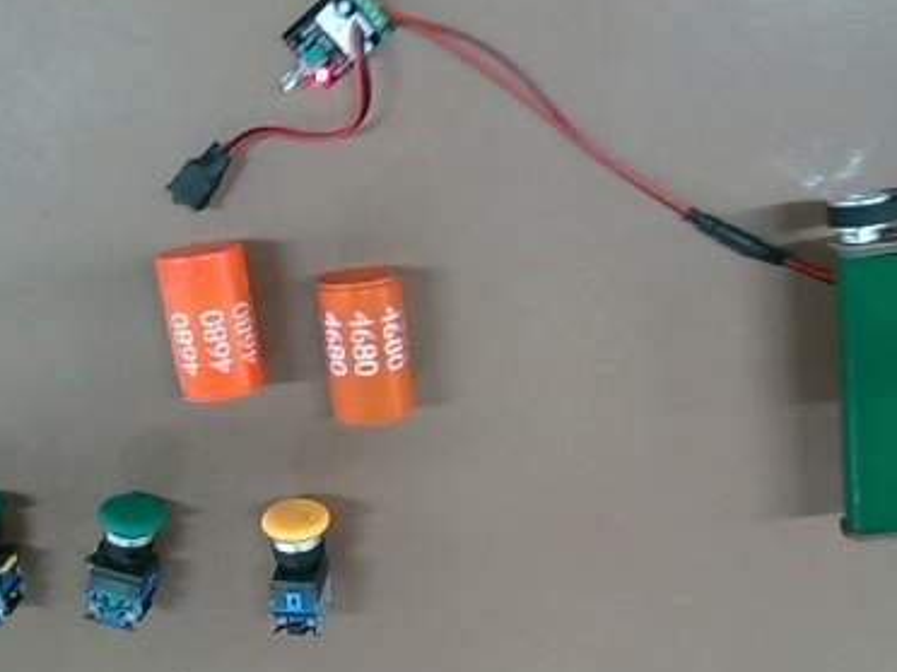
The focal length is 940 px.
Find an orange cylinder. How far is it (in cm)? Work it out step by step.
Pixel: (203, 280)
Endpoints: (197, 244), (224, 398)
Apparent size = sqrt((224 - 197)^2 + (398 - 244)^2) = 156 px
Real size: about 8.4 cm
Depth = focal length * real size / apparent size = 940 * 8.4 / 156 = 50.6 cm
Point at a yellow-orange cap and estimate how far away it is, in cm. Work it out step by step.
Pixel: (295, 521)
Endpoints: (261, 520), (329, 520)
Apparent size = 329 - 261 = 68 px
Real size: about 3.9 cm
Depth = focal length * real size / apparent size = 940 * 3.9 / 68 = 53.9 cm
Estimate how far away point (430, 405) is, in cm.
55.0
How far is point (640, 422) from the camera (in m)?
0.547
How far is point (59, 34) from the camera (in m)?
0.490
